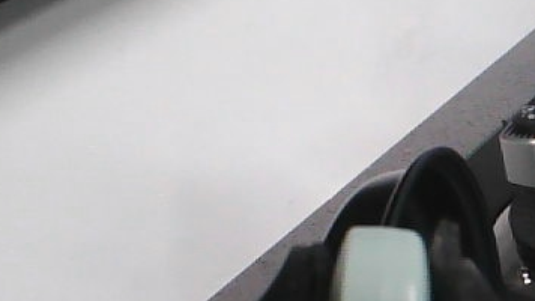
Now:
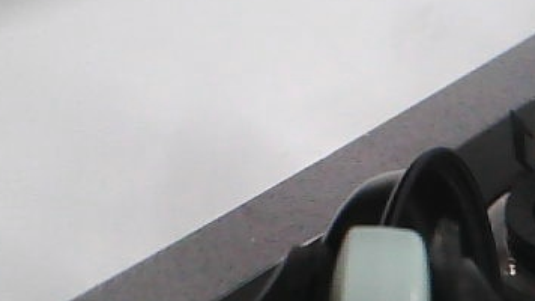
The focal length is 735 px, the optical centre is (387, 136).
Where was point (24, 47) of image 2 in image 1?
[13, 144]
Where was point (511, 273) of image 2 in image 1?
[525, 282]
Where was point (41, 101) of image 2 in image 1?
[38, 193]
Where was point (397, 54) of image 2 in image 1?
[386, 85]
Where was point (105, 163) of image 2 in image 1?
[112, 242]
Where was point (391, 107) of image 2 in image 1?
[390, 138]
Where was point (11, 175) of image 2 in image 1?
[21, 269]
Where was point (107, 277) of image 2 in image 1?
out of view
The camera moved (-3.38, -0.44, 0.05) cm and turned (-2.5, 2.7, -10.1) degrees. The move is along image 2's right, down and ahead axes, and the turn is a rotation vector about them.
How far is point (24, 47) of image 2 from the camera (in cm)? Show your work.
Match in image 1: (13, 144)
Lens distortion: small
With the camera's turn undone = (13, 144) rotated by (2.5, -2.7, 10.1) degrees = (-25, 41)
Parallax in x = -25 - 24 = -49 px
Pixels from centre = -25 - 387 = -412 px
Depth = (focal length * move right - pixels from centre * move ahead) / parallax = (735 * (-3.38) - (-412) * 0.05) / (-49) = (-2484.3 - (-20.6)) / (-49) = -2463.7 / (-49) = 50.3 cm
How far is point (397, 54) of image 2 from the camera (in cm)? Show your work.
Match in image 1: (386, 85)
Lens distortion: small
With the camera's turn undone = (386, 85) rotated by (2.5, -2.7, 10.1) degrees = (363, 50)
Parallax in x = 363 - 397 = -34 px
Pixels from centre = 363 - 387 = -24 px
Depth = (focal length * move right - pixels from centre * move ahead) / parallax = (735 * (-3.38) - (-24) * 0.05) / (-34) = (-2484.3 - (-1.2)) / (-34) = -2483.1 / (-34) = 73.0 cm
